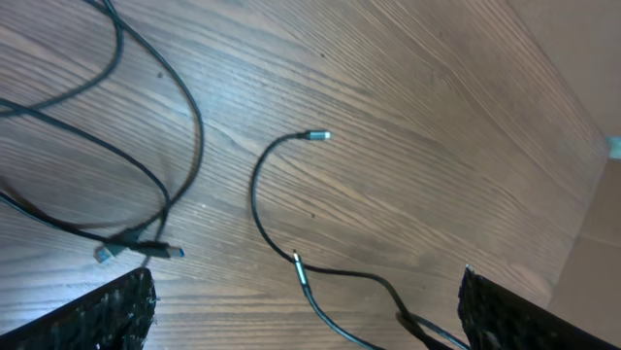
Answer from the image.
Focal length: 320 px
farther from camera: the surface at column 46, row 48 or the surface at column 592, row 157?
The surface at column 592, row 157
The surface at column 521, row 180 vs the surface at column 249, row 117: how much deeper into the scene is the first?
28.6 cm
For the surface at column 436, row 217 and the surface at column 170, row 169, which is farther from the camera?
The surface at column 436, row 217
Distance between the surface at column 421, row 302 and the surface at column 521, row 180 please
32.0 cm
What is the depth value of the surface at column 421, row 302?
54.1 cm
